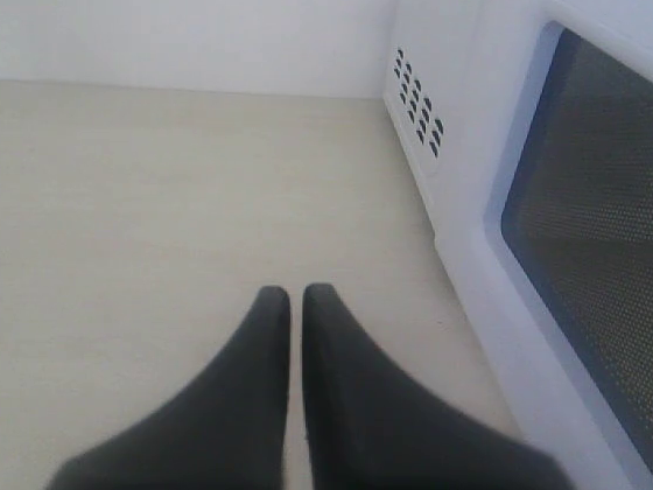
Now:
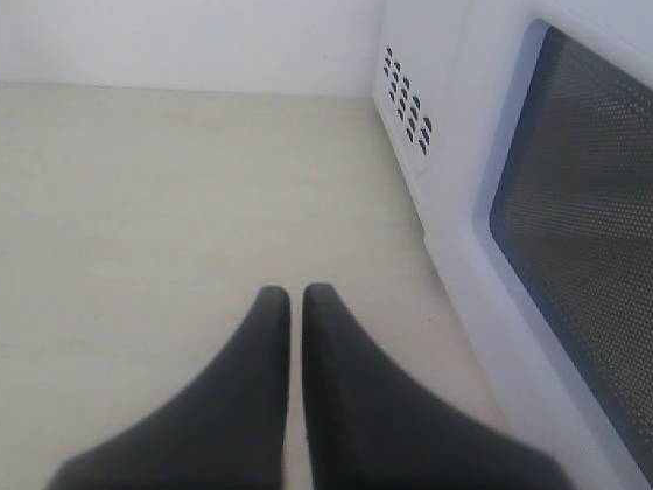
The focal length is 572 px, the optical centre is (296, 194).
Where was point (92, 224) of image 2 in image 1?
[103, 222]
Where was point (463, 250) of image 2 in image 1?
[473, 252]
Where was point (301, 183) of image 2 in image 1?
[311, 184]
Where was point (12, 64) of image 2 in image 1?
[25, 62]
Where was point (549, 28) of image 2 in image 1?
[564, 31]
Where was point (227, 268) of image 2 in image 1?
[237, 268]
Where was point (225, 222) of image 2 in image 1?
[235, 221]
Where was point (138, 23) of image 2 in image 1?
[150, 23]
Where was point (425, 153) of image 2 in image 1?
[435, 155]
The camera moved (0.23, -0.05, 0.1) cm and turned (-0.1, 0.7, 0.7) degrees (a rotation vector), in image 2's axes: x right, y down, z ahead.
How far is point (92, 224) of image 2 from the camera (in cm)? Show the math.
Match in image 1: (103, 222)
Lens distortion: small
With the camera's turn undone = (103, 222) rotated by (0.1, -0.7, -0.7) degrees = (96, 224)
Shift in x = 96 − 92 = 4 px, too small to triangulate
Depth by eye ≈ 43.3 cm
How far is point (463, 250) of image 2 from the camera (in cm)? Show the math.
Match in image 1: (473, 252)
Lens distortion: small
With the camera's turn undone = (473, 252) rotated by (0.1, -0.7, -0.7) degrees = (466, 249)
Shift in x = 466 − 463 = 3 px, too small to triangulate
Depth by eye ≈ 36.9 cm
